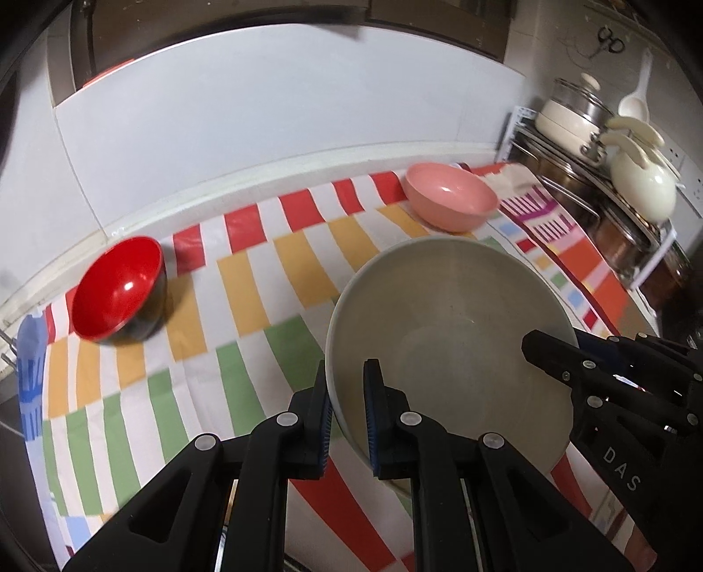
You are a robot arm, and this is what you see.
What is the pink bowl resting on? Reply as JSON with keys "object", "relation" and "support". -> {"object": "pink bowl", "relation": "on", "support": "striped cloth"}
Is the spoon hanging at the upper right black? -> No, the hanging spoon is white.
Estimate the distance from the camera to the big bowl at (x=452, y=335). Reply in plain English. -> Maybe 14.7 centimetres.
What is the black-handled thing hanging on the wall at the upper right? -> a pair of scissors
